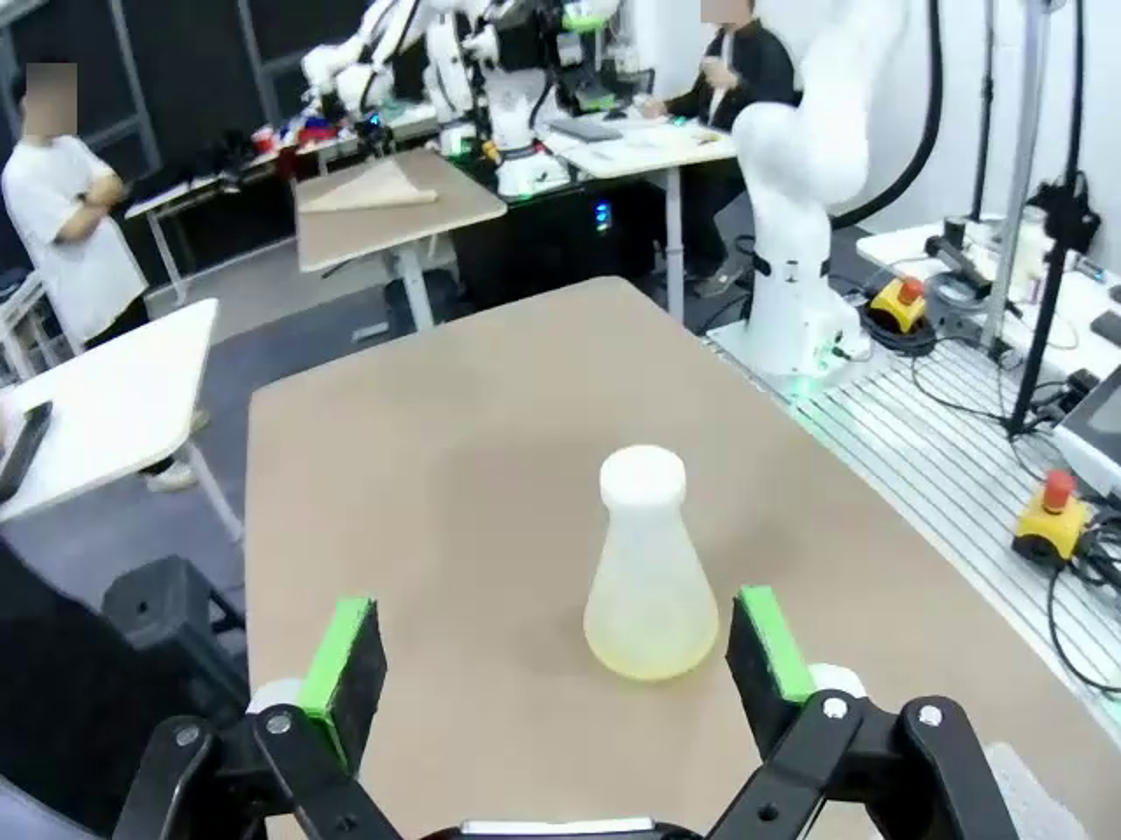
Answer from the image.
**Question:** I need the width of the small white round cap at (x=640, y=476).
**Answer:** Approximately 50 mm

**Question:** Depth reading at the small white round cap at (x=640, y=476)?
**Answer:** Approximately 371 mm

